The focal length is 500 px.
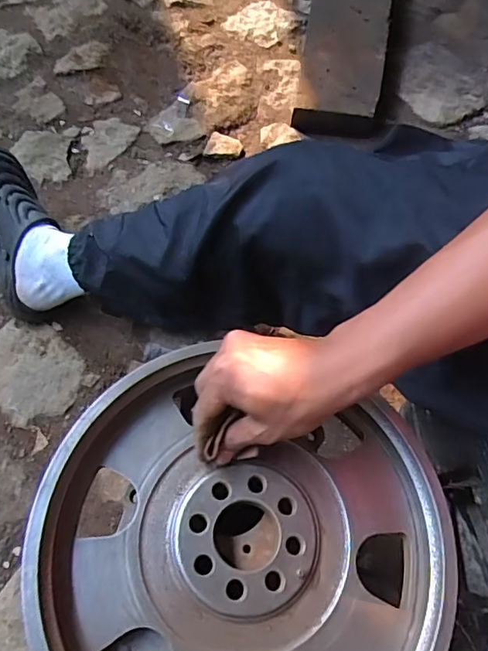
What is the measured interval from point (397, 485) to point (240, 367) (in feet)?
0.572

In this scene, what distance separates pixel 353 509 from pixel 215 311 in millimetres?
308

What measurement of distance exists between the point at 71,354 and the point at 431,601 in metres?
0.578

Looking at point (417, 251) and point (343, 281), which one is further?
point (343, 281)

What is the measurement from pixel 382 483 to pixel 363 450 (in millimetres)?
31

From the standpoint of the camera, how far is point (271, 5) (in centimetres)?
110.1

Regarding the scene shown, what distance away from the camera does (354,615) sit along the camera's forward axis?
37.6 cm

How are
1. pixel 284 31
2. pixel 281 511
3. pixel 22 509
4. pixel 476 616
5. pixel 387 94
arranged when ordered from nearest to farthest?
pixel 281 511
pixel 476 616
pixel 22 509
pixel 387 94
pixel 284 31

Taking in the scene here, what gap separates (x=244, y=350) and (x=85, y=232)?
395mm

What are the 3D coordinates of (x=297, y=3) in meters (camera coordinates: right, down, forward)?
(0.122, -0.733, 1.113)

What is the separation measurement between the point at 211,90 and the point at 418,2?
54.7 cm

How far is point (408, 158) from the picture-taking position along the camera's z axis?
45.4 centimetres

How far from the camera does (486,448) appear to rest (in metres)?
0.445

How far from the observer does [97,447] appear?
0.412 m

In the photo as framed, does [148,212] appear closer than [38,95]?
Yes

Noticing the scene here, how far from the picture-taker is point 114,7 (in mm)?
1099

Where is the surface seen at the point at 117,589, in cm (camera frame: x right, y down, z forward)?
(-9.2, 19.3, 37.5)

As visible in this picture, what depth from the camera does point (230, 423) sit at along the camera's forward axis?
392 millimetres

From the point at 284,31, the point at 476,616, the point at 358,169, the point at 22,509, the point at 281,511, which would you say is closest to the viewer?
the point at 281,511

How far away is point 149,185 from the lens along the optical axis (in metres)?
0.868

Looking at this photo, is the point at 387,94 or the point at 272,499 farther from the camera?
the point at 387,94

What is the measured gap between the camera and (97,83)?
995 mm

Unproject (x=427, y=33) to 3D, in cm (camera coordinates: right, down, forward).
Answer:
(40.2, -63.9, 106.1)
